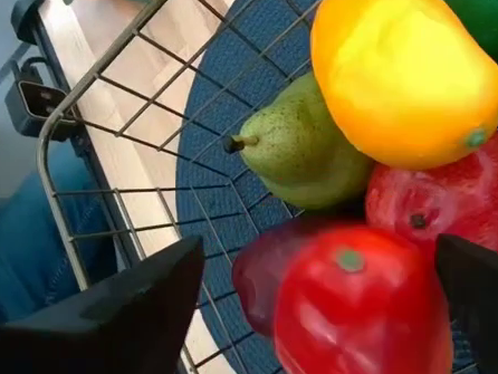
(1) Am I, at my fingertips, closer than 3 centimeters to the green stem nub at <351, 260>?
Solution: Yep.
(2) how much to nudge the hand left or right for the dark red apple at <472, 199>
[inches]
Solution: It comes to 2.2 inches to the right.
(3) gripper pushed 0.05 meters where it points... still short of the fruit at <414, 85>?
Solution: Nope.
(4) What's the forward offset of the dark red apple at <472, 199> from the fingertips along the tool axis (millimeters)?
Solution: It's 22 millimeters.
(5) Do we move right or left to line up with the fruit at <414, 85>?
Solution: Right, no doubt.
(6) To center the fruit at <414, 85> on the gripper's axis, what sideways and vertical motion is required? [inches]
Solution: Move 1.2 inches to the right and 1.8 inches up.
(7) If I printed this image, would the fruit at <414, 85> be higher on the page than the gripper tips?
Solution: Yep.
